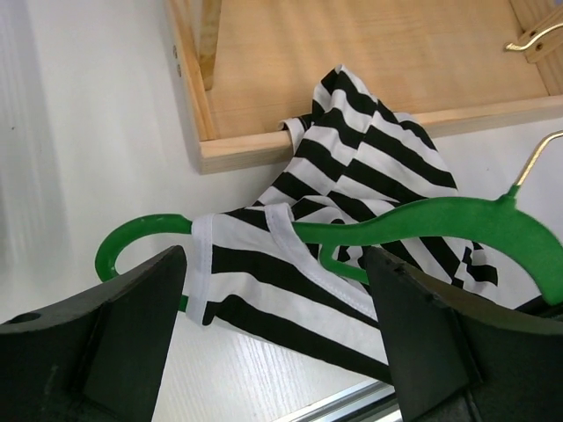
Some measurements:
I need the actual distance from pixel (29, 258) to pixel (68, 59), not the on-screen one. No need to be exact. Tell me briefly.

The straight-line distance between pixel (29, 258) and pixel (68, 59) is 21 centimetres.

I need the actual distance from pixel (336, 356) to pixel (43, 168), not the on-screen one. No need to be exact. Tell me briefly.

The straight-line distance between pixel (336, 356) and pixel (43, 168) is 31 centimetres.

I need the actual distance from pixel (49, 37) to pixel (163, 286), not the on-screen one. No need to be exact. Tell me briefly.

The straight-line distance between pixel (49, 37) and pixel (163, 286) is 37 centimetres.

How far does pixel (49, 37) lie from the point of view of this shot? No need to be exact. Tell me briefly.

From where the picture was taken, pixel (49, 37) is about 36 centimetres away.

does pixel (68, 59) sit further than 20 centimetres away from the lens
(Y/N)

Y

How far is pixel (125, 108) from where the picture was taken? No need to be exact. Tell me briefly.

Pixel (125, 108) sits 36 centimetres from the camera.

